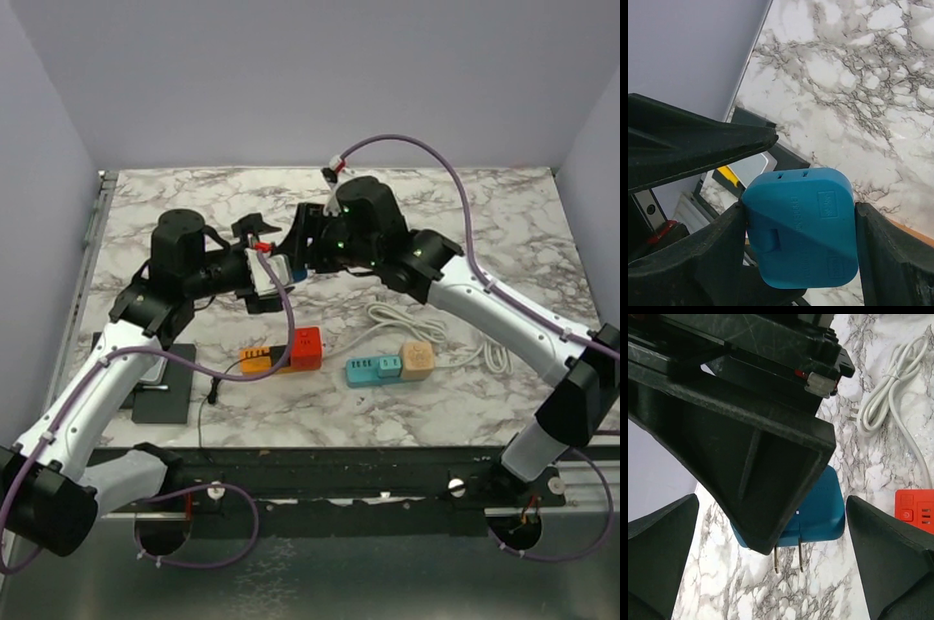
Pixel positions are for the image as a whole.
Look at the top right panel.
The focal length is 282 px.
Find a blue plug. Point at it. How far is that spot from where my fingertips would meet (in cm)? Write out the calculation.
Where the fingertips would meet: pixel (806, 210), depth ≈ 14.9 cm
Blue plug: pixel (802, 228), depth ≈ 13.7 cm
Forward = object depth − fingertip depth = 13.7 − 14.9 = -1.2 cm
Right of the fingertips ≈ -0.2 cm
Down from the fingertips ≈ 0.8 cm
Total distance = √(forward² + right² + down²) = √((-1.2)² + (-0.2)² + 0.8²) = 1.5 cm
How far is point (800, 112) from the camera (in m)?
0.501
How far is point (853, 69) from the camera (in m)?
0.446
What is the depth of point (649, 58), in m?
0.505
